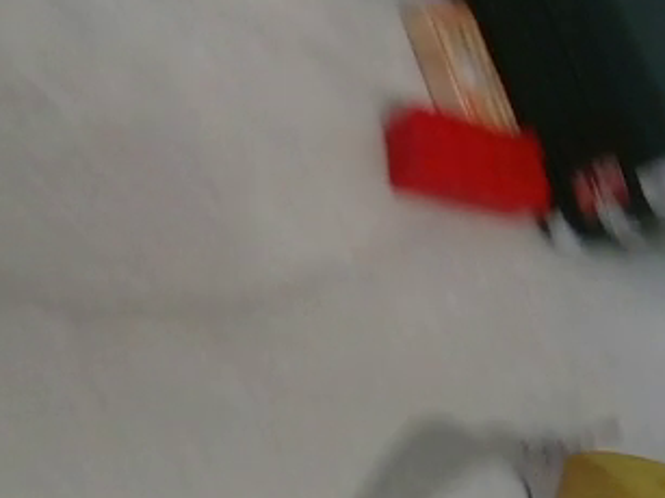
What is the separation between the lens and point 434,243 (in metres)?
0.337

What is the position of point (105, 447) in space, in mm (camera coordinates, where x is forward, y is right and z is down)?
(231, -62, 54)

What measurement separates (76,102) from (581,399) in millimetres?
221

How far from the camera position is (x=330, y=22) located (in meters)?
0.350

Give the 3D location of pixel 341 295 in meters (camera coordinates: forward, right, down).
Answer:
(0.300, 0.002, 0.016)

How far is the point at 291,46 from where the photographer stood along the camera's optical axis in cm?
33.1

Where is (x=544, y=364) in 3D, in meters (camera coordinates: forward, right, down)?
(0.347, 0.079, 0.043)

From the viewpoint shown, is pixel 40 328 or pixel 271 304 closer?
pixel 40 328

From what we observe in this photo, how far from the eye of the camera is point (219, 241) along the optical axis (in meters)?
0.278

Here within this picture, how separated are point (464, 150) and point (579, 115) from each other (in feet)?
0.162

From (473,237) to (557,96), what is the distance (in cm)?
6.5

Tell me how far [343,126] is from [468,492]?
13.8 centimetres

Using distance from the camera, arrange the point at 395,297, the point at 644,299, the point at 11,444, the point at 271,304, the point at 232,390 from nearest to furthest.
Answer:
the point at 11,444 → the point at 232,390 → the point at 271,304 → the point at 395,297 → the point at 644,299

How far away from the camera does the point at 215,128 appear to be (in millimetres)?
295

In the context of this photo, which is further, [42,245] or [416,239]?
[416,239]

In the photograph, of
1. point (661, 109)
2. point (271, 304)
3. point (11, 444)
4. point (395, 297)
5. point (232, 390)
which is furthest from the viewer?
point (661, 109)

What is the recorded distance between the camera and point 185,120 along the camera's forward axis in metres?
0.288

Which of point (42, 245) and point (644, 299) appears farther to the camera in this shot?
point (644, 299)

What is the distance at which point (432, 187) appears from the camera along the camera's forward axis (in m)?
0.329

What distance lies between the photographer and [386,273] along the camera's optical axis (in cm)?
31.6

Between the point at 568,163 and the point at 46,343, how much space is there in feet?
0.714

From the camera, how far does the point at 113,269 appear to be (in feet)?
0.827

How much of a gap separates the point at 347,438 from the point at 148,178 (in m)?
0.105
